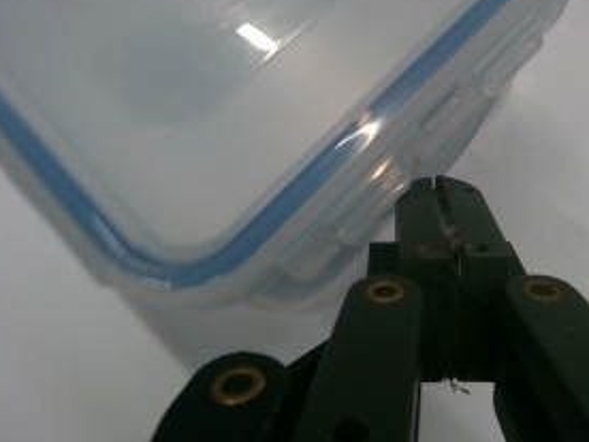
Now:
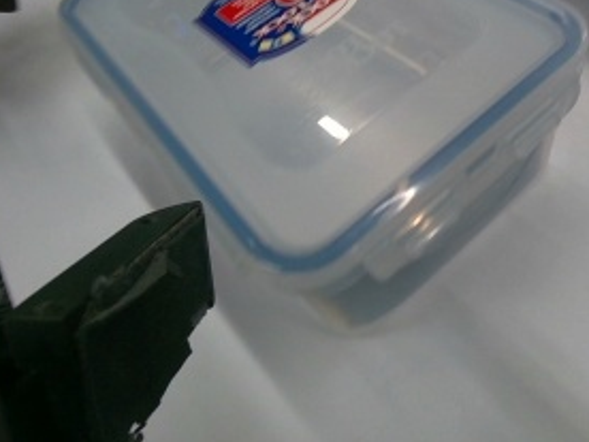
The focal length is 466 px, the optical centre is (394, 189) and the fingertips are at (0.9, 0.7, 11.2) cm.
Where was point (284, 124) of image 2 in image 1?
[160, 52]
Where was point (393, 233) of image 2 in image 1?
[326, 213]
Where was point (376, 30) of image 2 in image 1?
out of view
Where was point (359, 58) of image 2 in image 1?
out of view
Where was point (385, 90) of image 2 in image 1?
out of view
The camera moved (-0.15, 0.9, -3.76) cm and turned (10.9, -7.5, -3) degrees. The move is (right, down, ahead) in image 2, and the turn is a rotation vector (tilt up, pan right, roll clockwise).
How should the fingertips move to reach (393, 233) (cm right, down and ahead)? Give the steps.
Same point in image 1: (326, 213)
Lens distortion: small
Without the rotation = (326, 213) rotated by (-10.9, 7.5, 3) degrees = (383, 301)
Shift in y = 301 - 233 = 68 px
Pixels from centre = 301 - 189 = 112 px
Depth = (focal length * move down - pixels from centre * move ahead) / shift = (466 * 0.9 - 112 * (-3.76)) / 68 = (419.4 - (-421.12)) / 68 = 840.52 / 68 = 12.4 cm
Right of the camera = (x - centre x) * depth / focal length = (393 - 394) * 12.4 / 466 = 0.0 cm
Down from the camera = (y - centre y) * depth / focal length = (233 - 189) * 12.4 / 466 = 1.2 cm
Offset = (right, down, depth) - fingertips = (0.0, 1.2, 12.4) - (0.9, 0.7, 11.2) = (-0.9, 0.5, 1.2) cm
Is that point where the fingertips would close? maybe
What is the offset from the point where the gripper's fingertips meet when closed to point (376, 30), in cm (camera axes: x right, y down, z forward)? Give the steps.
Same point in image 1: out of view, so can't triangulate
Depth by eye ~ 15.5 cm
Right of the camera = (x - centre x) * depth / focal length = (376 - 394) * 15.5 / 466 = -0.6 cm
Down from the camera = (y - centre y) * depth / focal length = (30 - 189) * 15.5 / 466 = -5.3 cm
Offset = (right, down, depth) - fingertips = (-0.6, -5.3, 15.5) - (0.9, 0.7, 11.2) = (-1.5, -6.0, 4.3) cm
Is that point where the fingertips would close? no
